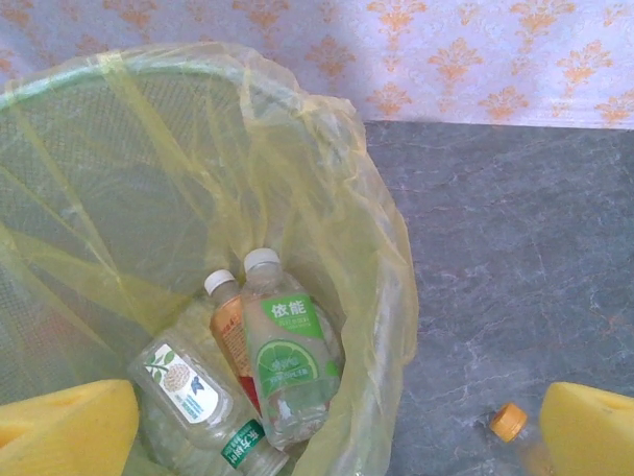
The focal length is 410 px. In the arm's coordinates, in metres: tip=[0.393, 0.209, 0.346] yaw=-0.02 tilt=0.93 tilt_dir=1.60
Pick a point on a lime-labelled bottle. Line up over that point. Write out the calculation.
Lime-labelled bottle: pixel (295, 370)
Going straight down, the gripper lands at: (349, 416)
Error right in the image ≈ -0.044 m
Error up in the image ≈ 0.042 m
Image right, in the arm's axes = (cos(yaw), sin(yaw)) = (cos(-0.02), sin(-0.02)) = (1.000, -0.020)
Image up, in the arm's axes = (-sin(yaw), cos(yaw)) = (0.020, 1.000)
Move = error right × image right + error up × image up = -0.044 × (1.000, -0.020) + 0.042 × (0.020, 1.000) = (-0.043, 0.043) m
Target = tip + move = (0.393, 0.209) + (-0.043, 0.043) = (0.350, 0.252) m
Length of the move = √((-0.043)² + 0.043²) = 0.061 m
Lined up to begin with (within 0.02 m)? 0.061 ≥ 0.02, so no
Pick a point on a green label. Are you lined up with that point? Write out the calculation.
Green label: pixel (251, 432)
Going straight down, the gripper lands at: (349, 416)
Error right in the image ≈ -0.096 m
Error up in the image ≈ 0.006 m, ignoring height (the point only appears below the landing spot because of the viewpoint)
Image right, in the arm's axes = (cos(yaw), sin(yaw)) = (cos(-0.02), sin(-0.02)) = (1.000, -0.020)
Image up, in the arm's axes = (-sin(yaw), cos(yaw)) = (0.020, 1.000)
Move = error right × image right + error up × image up = -0.096 × (1.000, -0.020) + 0.006 × (0.020, 1.000) = (-0.096, 0.008) m
Target = tip + move = (0.393, 0.209) + (-0.096, 0.008) = (0.297, 0.217) m
Length of the move = √((-0.096)² + 0.008²) = 0.096 m
Lined up (within 0.02 m)? 0.096 ≥ 0.02, so no
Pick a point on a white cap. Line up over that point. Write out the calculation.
White cap: pixel (219, 277)
Going straight down, the gripper lands at: (349, 416)
Error right in the image ≈ -0.140 m
Error up in the image ≈ 0.149 m
Image right, in the arm's axes = (cos(yaw), sin(yaw)) = (cos(-0.02), sin(-0.02)) = (1.000, -0.020)
Image up, in the arm's axes = (-sin(yaw), cos(yaw)) = (0.020, 1.000)
Move = error right × image right + error up × image up = -0.140 × (1.000, -0.020) + 0.149 × (0.020, 1.000) = (-0.137, 0.152) m
Target = tip + move = (0.393, 0.209) + (-0.137, 0.152) = (0.256, 0.361) m
Length of the move = √((-0.137)² + 0.152²) = 0.205 m
Lined up to begin with (within 0.02 m)? 0.205 ≥ 0.02, so no
